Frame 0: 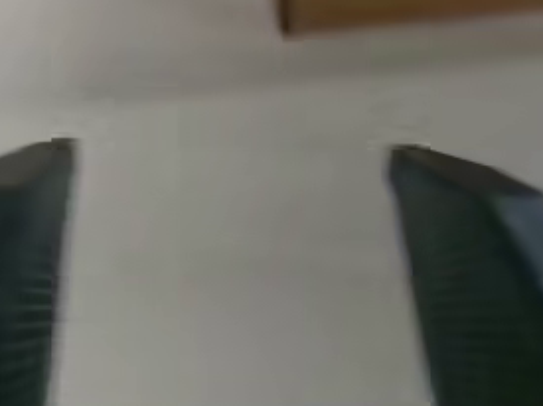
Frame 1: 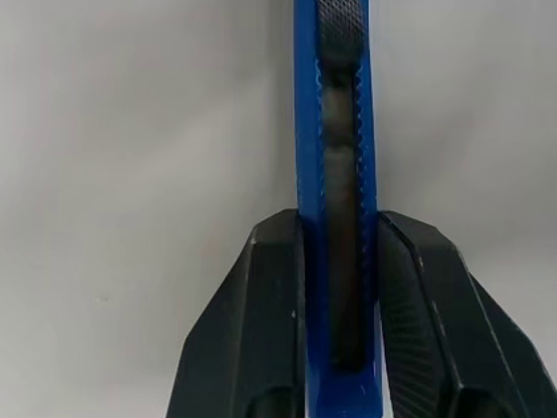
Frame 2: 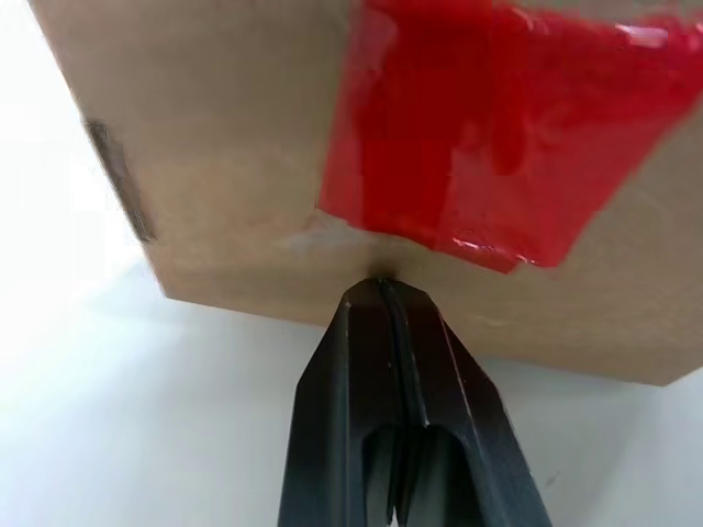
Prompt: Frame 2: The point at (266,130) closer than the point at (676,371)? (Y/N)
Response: Y

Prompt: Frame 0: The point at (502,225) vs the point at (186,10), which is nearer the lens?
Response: The point at (502,225) is in front.

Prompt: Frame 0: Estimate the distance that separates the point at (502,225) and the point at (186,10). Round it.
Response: Close to 16cm.

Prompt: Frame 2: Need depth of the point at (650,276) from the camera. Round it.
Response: About 8cm.

